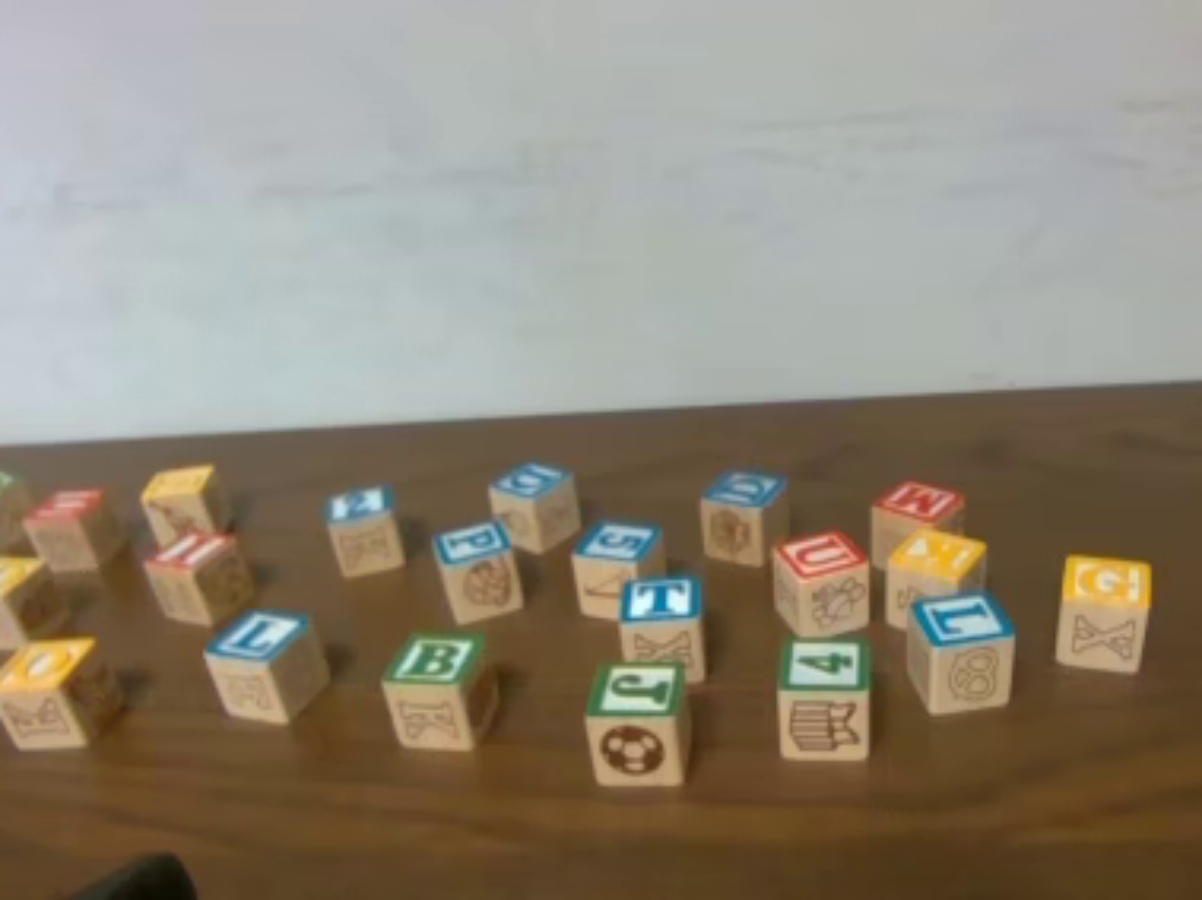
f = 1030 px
Question: To slide the block near (x=639, y=717) toward the yellow-faced cube near (x=55, y=692), which way should I push it, left or right, from the camera's view?
Answer: left

Question: After rotating this photo by 180 degrees, is the yellow-faced cube near (x=55, y=692) to the right or left of the block near (x=639, y=717)?
Answer: right

